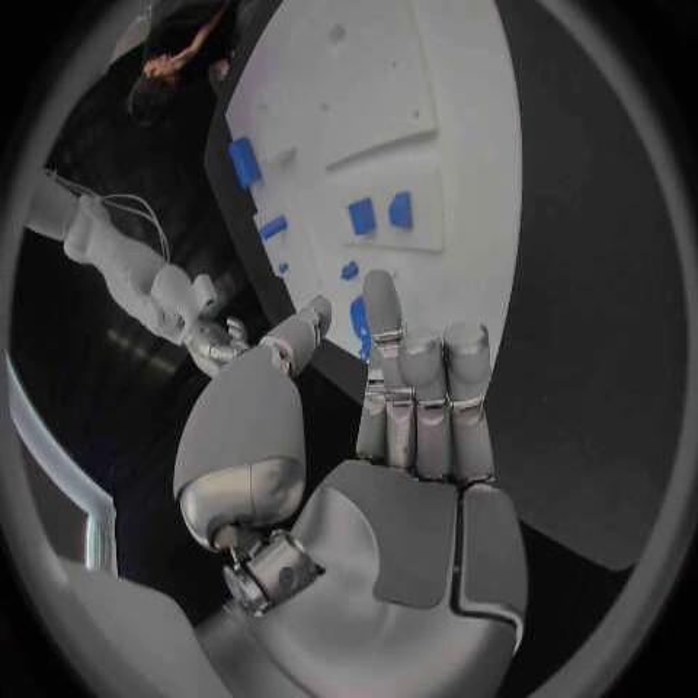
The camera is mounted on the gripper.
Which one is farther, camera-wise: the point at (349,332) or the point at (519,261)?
I'd go with the point at (349,332).
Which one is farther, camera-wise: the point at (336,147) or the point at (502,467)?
I'd go with the point at (502,467).
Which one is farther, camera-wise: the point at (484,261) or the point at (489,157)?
I'd go with the point at (484,261).
